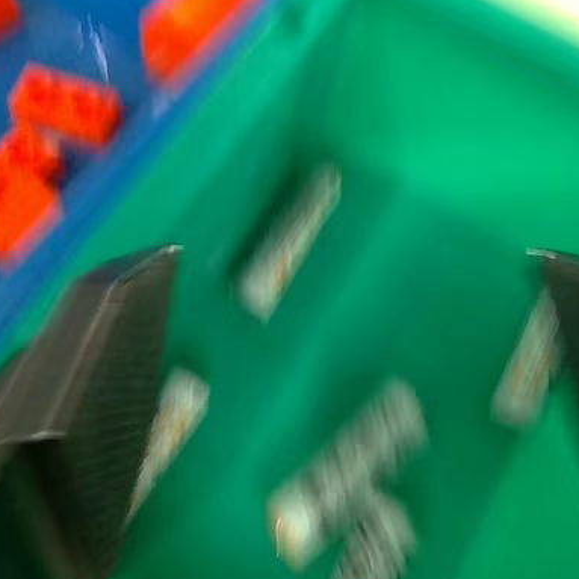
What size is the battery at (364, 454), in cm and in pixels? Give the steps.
True span ≈ 5.8 cm
Opposite edges: (276, 544), (418, 401)
Span in the image = sqrt((418 - 276)^2 + (544 - 401)^2) = 202 px
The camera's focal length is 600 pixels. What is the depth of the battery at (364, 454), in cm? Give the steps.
Depth = focal length * true span / span in the image = 600 * 5.8 / 202 = 17.2 cm
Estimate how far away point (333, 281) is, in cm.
19.5
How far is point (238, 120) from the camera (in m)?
0.13
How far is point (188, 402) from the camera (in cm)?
17.3
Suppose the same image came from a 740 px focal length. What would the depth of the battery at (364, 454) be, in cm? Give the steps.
Depth = focal length * true span / span in the image = 740 * 5.8 / 202 = 21.2 cm
